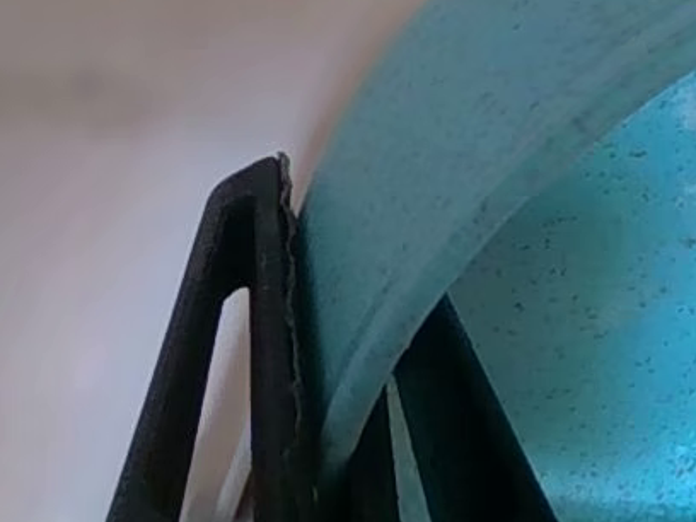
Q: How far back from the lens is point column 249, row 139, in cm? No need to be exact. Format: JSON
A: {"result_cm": 44}
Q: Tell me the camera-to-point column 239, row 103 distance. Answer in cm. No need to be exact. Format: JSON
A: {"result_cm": 43}
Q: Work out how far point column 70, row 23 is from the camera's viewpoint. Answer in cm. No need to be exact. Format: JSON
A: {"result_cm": 38}
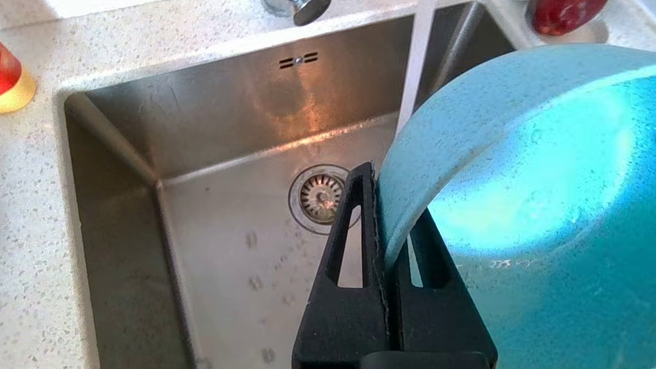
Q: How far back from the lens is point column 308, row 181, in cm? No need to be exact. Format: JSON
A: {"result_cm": 60}
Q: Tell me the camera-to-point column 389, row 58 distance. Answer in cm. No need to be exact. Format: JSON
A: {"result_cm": 53}
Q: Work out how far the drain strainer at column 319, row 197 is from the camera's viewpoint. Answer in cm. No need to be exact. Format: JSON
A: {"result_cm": 59}
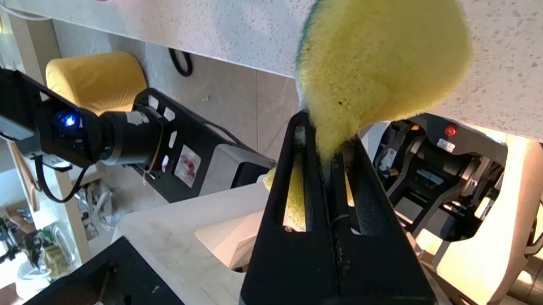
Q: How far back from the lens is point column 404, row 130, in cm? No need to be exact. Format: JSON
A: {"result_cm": 104}
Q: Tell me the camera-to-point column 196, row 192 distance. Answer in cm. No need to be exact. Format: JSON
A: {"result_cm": 57}
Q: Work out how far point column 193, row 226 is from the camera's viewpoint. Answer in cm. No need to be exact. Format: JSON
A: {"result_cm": 33}
